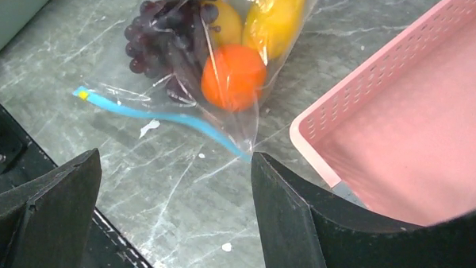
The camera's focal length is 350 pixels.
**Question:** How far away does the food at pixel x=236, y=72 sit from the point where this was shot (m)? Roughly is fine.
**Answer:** 0.36 meters.

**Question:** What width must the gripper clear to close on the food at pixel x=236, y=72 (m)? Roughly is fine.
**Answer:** 0.07 meters.

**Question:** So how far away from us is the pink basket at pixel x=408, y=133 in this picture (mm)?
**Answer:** 350 millimeters.

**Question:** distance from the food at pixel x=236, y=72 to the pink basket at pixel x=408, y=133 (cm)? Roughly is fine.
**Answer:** 19 centimeters.

